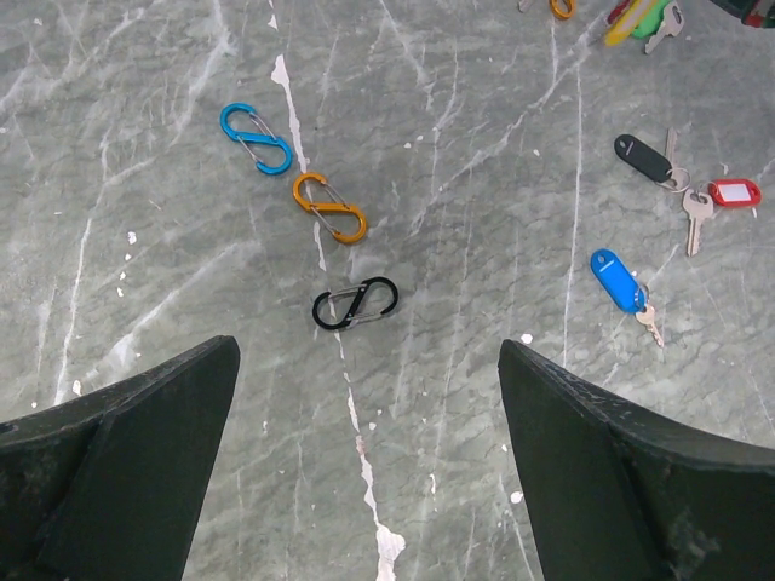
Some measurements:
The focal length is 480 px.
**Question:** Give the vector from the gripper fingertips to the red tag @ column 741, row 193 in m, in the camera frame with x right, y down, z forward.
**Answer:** 0.272, -0.096, 0.212

